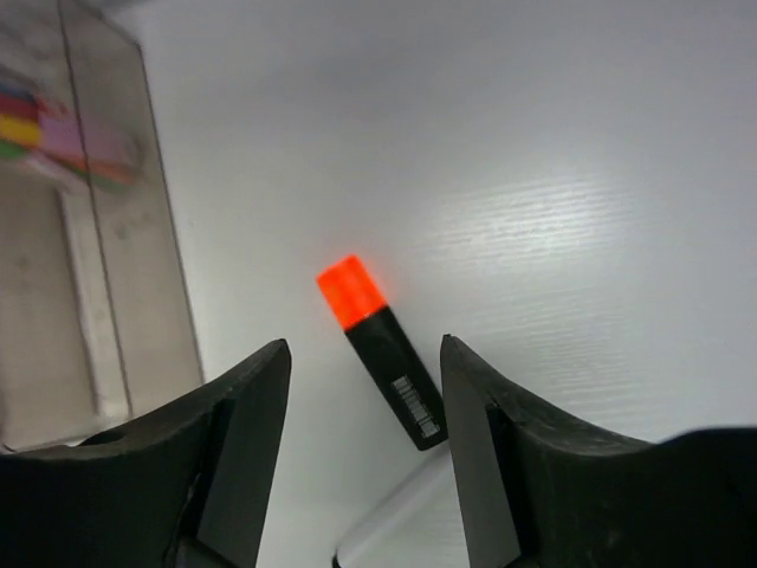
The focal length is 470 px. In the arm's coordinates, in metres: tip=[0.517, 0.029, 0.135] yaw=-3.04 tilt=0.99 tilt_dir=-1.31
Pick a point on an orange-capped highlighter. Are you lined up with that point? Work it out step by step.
Orange-capped highlighter: pixel (371, 328)
Spot straight below the gripper: (417, 341)
Error right in the image ≈ -0.020 m
Error up in the image ≈ 0.007 m
Image right, in the arm's axes = (cos(yaw), sin(yaw)) = (cos(-3.04), sin(-3.04)) = (-0.995, -0.101)
Image up, in the arm's axes = (-sin(yaw), cos(yaw)) = (0.101, -0.995)
Move = error right * image right + error up * image up = -0.020 * (-0.995, -0.101) + 0.007 * (0.101, -0.995) = (0.021, -0.005) m
Goal = tip + move = (0.517, 0.029) + (0.021, -0.005) = (0.538, 0.024) m
Length of the move = sqrt(0.021^2 + (-0.005)^2) = 0.022 m
Lined up (within 0.02 m)? 0.022 >= 0.02, so no
